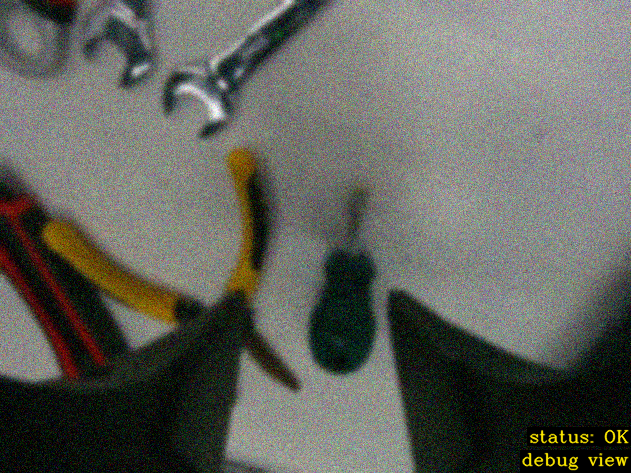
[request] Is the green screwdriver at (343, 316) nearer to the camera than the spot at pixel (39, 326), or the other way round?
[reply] the green screwdriver at (343, 316)
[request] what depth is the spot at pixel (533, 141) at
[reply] about 166mm
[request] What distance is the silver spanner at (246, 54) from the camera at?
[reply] about 155mm
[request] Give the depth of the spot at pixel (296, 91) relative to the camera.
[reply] about 162mm
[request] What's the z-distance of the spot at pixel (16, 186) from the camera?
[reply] about 189mm
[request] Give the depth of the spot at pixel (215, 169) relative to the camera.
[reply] about 180mm
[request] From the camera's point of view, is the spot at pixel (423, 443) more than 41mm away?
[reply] yes
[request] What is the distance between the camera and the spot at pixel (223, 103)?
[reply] about 163mm
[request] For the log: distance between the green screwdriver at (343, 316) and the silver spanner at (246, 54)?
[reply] about 120mm
